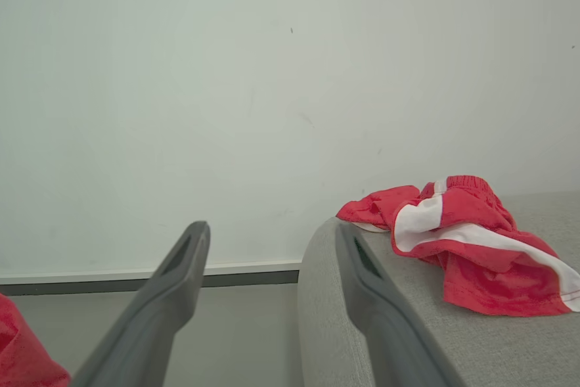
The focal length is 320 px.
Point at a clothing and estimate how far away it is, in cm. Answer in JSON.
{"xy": [448, 221], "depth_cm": 27.7}
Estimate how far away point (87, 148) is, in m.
0.70
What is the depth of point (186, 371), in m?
0.65
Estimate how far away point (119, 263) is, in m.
0.84
